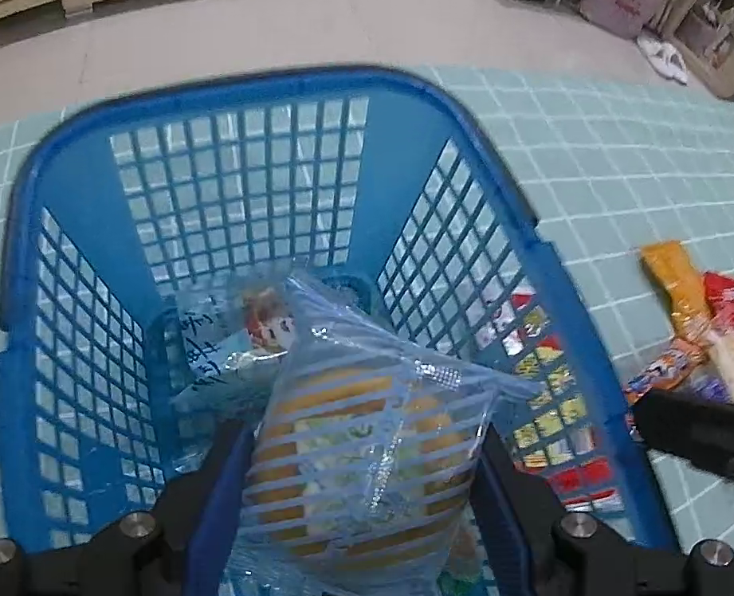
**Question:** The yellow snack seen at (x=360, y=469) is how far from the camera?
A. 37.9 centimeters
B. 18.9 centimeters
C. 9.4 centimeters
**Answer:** C

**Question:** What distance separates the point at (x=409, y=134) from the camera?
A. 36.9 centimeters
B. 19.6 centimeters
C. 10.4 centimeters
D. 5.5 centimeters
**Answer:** B

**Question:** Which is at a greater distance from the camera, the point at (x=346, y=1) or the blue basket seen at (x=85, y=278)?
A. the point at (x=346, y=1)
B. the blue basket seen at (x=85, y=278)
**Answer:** A

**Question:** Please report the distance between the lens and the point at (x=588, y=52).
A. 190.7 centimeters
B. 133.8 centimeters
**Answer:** B

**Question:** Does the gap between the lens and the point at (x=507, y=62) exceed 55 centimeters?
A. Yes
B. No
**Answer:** A

